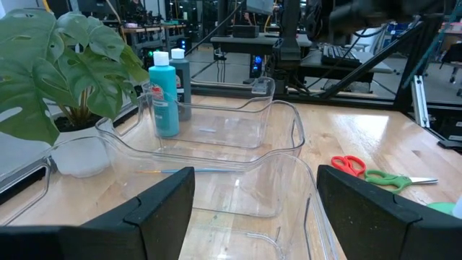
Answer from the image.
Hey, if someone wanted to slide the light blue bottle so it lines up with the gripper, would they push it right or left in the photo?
right
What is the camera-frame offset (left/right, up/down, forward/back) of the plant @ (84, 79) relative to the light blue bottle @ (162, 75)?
left by 3.7 centimetres, down by 4.5 centimetres, back by 17.2 centimetres
